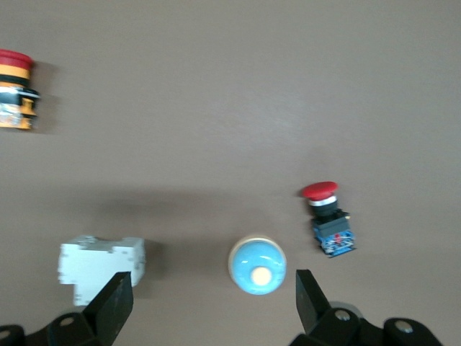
Ignoring sideways offset, the red-capped push button located at (x=319, y=191) is ahead of the fingertips along the approach axis by 13.4 cm.
In the plane at right angles to the fingers, the tool must move to align with the red-capped push button located at (x=319, y=191) by 10.5 cm right and 2.6 cm up.
